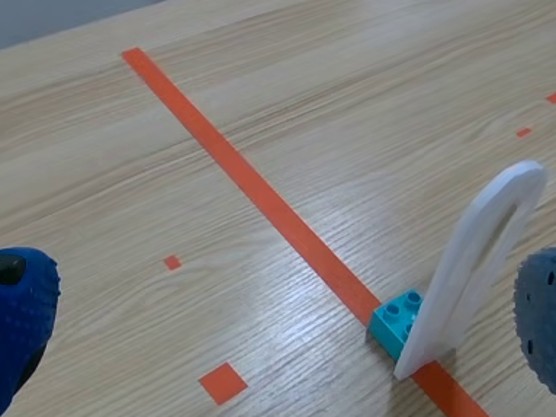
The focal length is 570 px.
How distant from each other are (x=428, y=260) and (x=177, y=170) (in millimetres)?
177

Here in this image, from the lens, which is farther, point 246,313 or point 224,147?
point 224,147

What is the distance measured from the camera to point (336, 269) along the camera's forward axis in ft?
1.156

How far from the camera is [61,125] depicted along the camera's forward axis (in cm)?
41.8

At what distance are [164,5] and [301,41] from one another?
13.1 centimetres

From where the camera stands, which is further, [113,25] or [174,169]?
[113,25]

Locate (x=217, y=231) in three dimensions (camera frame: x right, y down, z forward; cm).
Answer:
(-3.9, 1.5, 36.5)

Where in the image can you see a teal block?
(399, 320)

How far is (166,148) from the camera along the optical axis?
40.9cm

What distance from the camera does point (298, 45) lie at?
19.53 inches

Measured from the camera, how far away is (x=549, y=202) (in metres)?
0.400

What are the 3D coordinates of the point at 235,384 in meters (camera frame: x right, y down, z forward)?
(-0.023, 0.095, 0.301)

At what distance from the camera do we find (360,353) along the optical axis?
0.318 metres

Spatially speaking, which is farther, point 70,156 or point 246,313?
point 70,156

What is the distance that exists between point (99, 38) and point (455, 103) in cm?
29.7

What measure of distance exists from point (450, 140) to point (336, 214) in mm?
117

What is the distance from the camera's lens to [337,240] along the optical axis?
1.205ft

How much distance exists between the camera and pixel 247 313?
1.079 feet
